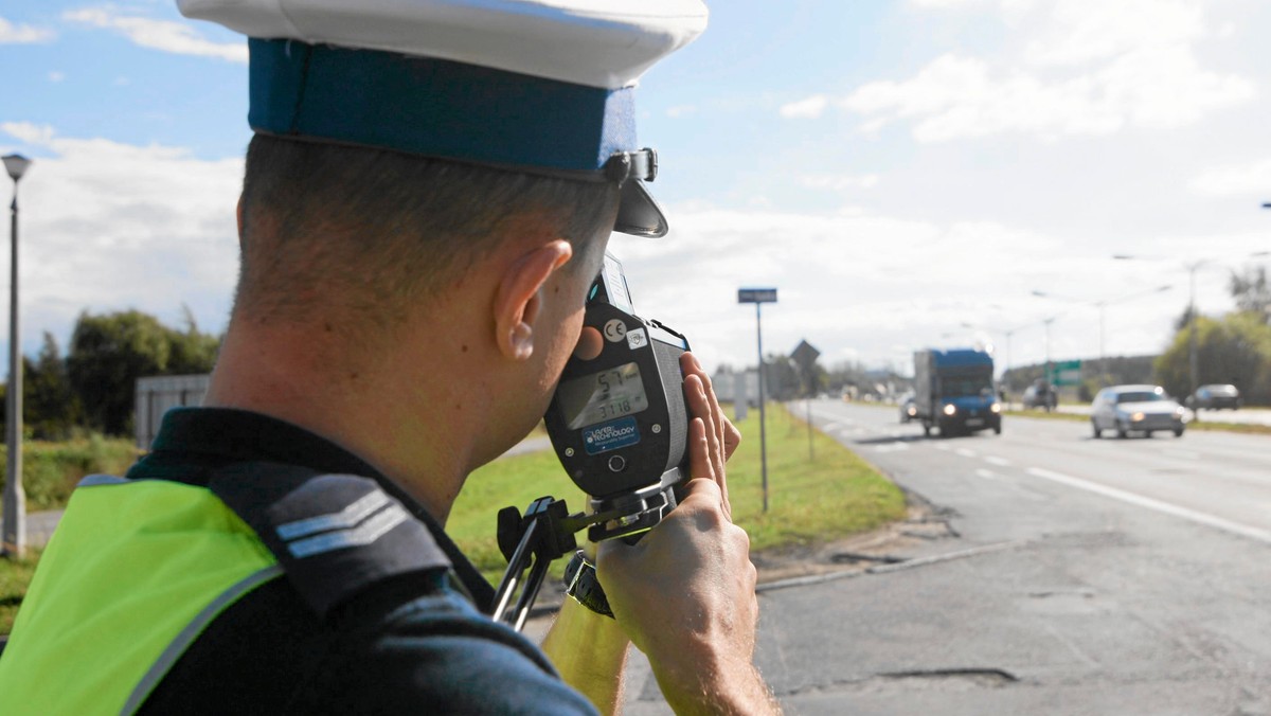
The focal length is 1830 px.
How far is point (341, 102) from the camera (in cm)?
99.5
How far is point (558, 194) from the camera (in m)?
1.005
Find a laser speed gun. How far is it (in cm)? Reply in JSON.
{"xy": [623, 413], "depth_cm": 107.0}
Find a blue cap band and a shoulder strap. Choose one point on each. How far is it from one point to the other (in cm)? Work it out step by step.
Blue cap band: at (434, 107), depth ~ 99.3 cm
Shoulder strap: at (326, 527), depth ~ 95.9 cm
Gap across the image ~ 23.1 cm
Depth gap = 99.3 - 95.9 = 3.4 cm
Total distance = sqrt(gap across the image**2 + depth gap**2) = sqrt(23.1**2 + 3.4**2) = 23.3 cm
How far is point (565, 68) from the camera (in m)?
1.002
